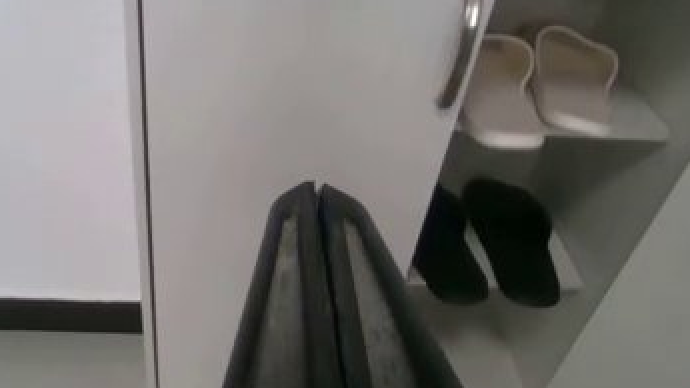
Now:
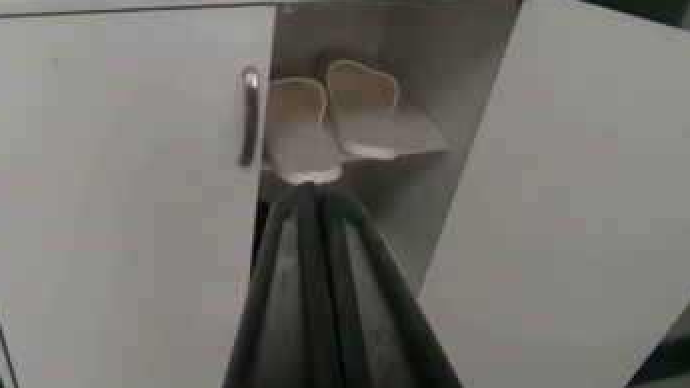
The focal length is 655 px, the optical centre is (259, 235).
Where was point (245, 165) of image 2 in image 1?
[444, 107]
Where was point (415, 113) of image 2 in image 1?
[630, 96]
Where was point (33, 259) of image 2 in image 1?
[201, 179]
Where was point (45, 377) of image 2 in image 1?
[184, 314]
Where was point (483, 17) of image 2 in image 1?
out of view
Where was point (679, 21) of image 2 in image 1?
out of view
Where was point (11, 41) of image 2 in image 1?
out of view
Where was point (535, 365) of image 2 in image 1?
out of view
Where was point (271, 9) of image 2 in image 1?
out of view
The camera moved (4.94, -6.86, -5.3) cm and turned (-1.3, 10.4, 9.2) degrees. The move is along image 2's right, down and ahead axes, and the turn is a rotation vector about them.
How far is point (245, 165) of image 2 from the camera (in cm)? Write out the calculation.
Same point in image 1: (444, 107)
Lens distortion: small
Corrected for the turn = (444, 107) rotated by (1.3, -10.4, -9.2) degrees = (299, 78)
Shift in y = 78 - 165 = -87 px
Pixels from centre = 78 - 235 = -157 px
Depth = (focal length * move down - pixels from centre * move ahead) / shift = (655 * (-6.86) - (-157) * (-5.3)) / (-87) = (-4493.3 - 832.1) / (-87) = -5325.4 / (-87) = 61.2 cm
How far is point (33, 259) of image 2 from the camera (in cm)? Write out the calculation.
Same point in image 1: (201, 179)
Lens distortion: small
Corrected for the turn = (201, 179) rotated by (1.3, -10.4, -9.2) degrees = (68, 182)
Shift in y = 182 - 259 = -77 px
Pixels from centre = 182 - 235 = -53 px
Depth = (focal length * move down - pixels from centre * move ahead) / shift = (655 * (-6.86) - (-53) * (-5.3)) / (-77) = (-4493.3 - 280.9) / (-77) = -4774.2 / (-77) = 62.0 cm
